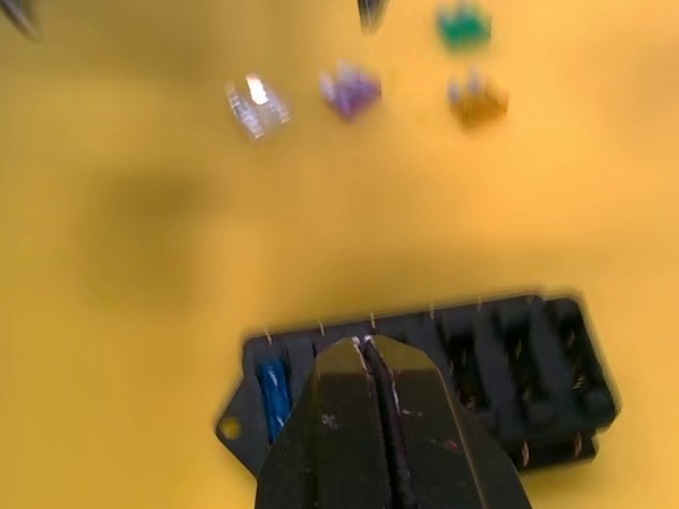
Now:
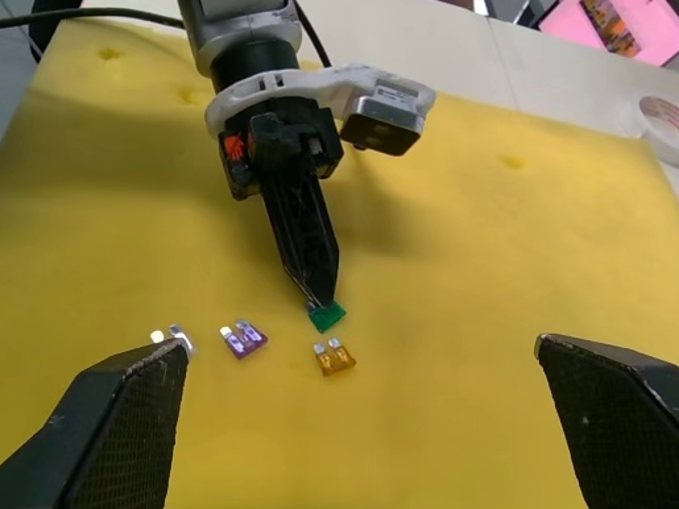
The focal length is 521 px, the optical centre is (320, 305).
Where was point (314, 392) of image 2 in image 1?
[454, 149]
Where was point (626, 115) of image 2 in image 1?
out of view
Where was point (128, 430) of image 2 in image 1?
on the gripper
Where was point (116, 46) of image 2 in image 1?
out of view
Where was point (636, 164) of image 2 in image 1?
out of view
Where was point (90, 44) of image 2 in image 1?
out of view
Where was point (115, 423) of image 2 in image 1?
on the gripper
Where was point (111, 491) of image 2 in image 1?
on the gripper
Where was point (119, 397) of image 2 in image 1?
on the gripper
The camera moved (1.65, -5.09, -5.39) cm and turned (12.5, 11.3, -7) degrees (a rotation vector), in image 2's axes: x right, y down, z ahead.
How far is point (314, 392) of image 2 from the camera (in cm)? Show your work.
Match in image 1: (454, 149)
Lens distortion: small
Without the rotation = (454, 149) rotated by (-12.5, -11.3, 7) degrees = (355, 280)
Parallax in y = 280 - 392 = -112 px
Pixels from centre = 280 - 305 = -25 px
Depth = (focal length · move down - pixels from centre · move ahead) / parallax = (521 · (-5.09) - (-25) · (-5.39)) / (-112) = (-2651.89 - 134.75) / (-112) = -2786.64 / (-112) = 24.9 cm
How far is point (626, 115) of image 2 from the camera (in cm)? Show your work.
Match in image 1: out of view, so can't triangulate
Depth by eye ≈ 51.2 cm
